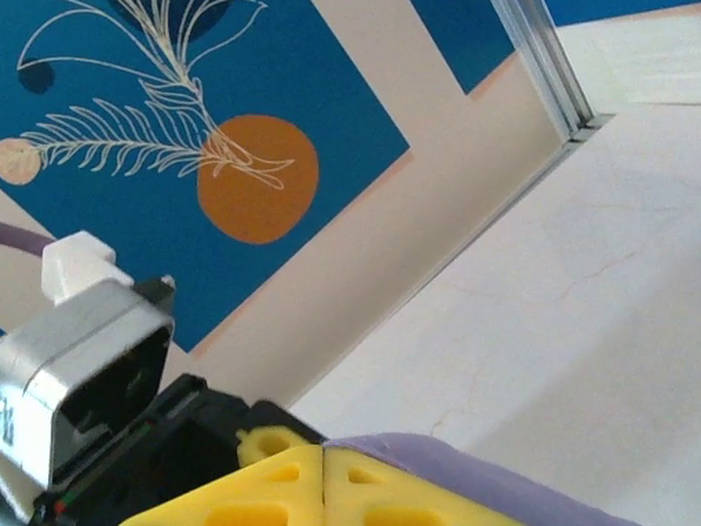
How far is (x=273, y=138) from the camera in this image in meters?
0.673

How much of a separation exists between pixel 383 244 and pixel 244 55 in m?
0.312

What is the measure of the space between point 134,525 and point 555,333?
1.739ft

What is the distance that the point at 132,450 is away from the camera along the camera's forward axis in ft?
0.554

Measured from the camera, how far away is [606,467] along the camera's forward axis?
1.373 feet

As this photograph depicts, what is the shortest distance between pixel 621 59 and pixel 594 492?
1.792ft

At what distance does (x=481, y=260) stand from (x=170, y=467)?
0.570 metres

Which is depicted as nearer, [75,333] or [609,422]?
[75,333]

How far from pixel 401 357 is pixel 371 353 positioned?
52mm

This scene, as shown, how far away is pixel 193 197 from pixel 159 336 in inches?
20.83

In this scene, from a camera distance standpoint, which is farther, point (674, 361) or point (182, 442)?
point (674, 361)

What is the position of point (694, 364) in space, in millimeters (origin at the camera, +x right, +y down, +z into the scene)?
(272, 80, 438)

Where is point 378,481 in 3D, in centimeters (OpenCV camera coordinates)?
(0.4, 3.2, 7.8)

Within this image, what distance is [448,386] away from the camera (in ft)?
1.884

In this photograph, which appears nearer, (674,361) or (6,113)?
(674,361)

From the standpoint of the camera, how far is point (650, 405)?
434 mm

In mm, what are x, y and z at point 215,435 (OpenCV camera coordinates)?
(-46, 59, 179)

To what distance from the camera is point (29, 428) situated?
0.135 meters

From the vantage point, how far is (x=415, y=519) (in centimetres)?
7.1

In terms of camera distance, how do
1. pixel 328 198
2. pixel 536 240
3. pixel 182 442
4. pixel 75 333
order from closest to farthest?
pixel 75 333 → pixel 182 442 → pixel 536 240 → pixel 328 198

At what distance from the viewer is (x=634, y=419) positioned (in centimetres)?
43.4

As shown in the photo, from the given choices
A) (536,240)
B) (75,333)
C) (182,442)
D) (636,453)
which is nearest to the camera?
(75,333)

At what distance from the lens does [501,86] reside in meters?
0.788
